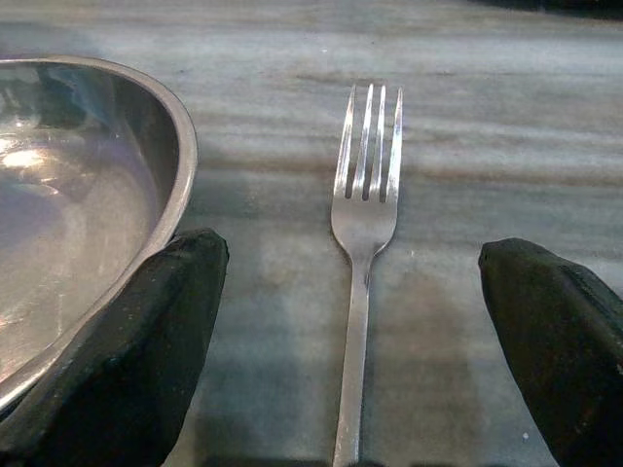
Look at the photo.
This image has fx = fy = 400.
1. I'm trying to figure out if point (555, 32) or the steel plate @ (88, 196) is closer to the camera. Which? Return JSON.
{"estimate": "steel plate @ (88, 196)"}
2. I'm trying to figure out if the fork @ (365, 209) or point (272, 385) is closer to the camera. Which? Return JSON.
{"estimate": "point (272, 385)"}
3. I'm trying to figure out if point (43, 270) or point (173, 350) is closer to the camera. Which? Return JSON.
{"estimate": "point (173, 350)"}
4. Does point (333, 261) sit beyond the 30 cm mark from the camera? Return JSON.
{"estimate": false}
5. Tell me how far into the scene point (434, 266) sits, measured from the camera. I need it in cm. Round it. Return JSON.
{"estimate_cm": 13}
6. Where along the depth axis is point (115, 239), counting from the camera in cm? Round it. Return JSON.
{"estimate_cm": 13}
